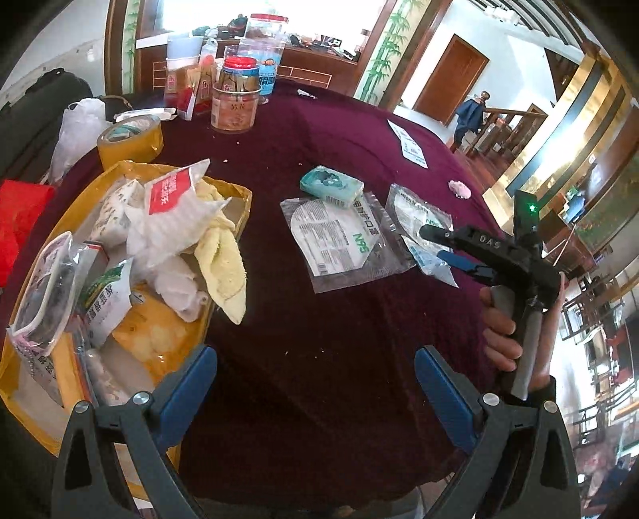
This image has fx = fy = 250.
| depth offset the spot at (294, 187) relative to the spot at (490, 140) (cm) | -203.0 |
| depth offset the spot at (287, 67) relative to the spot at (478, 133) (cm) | -150.3 |
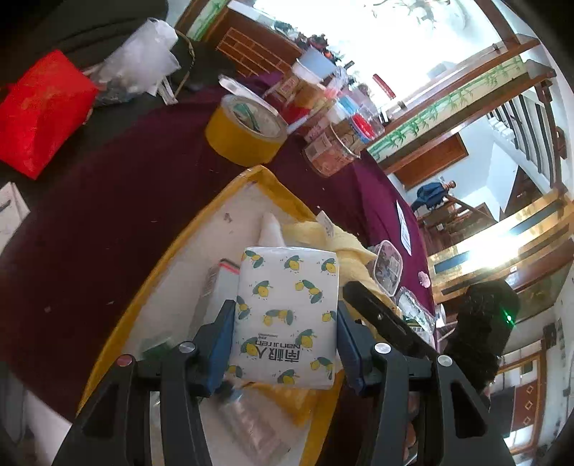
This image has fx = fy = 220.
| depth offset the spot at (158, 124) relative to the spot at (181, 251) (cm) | 3.4 |
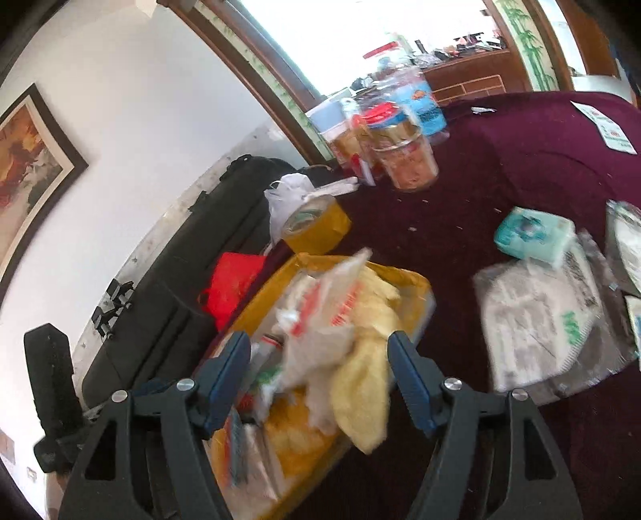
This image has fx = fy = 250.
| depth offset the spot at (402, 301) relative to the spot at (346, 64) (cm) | -85.9 |
